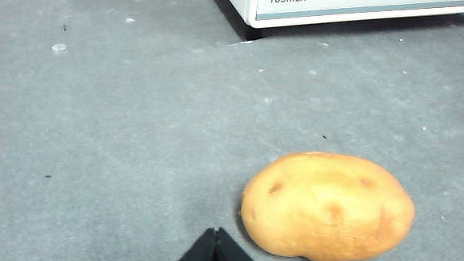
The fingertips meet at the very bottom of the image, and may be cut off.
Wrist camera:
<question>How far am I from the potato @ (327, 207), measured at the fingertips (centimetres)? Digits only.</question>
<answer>8.7</answer>
